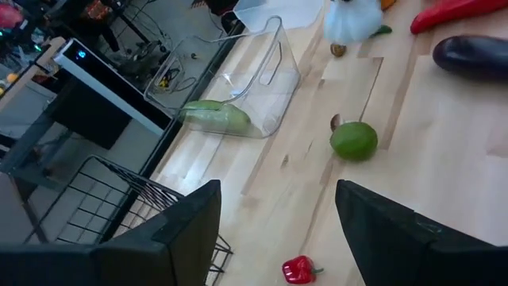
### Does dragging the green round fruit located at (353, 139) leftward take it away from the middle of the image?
no

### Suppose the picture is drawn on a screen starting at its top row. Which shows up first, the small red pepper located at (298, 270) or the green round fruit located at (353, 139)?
the green round fruit

